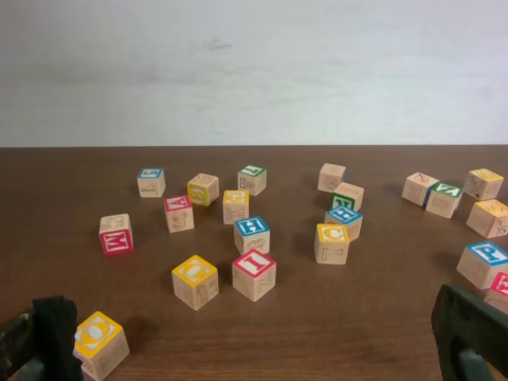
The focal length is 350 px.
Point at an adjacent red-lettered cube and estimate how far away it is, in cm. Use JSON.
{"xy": [114, 223], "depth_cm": 37.5}
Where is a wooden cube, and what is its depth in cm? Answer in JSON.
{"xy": [254, 268], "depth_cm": 31.1}
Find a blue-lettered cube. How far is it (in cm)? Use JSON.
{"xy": [487, 260], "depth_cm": 31.9}
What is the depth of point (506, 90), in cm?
58.1
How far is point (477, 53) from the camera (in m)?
0.552
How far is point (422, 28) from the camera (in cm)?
53.3
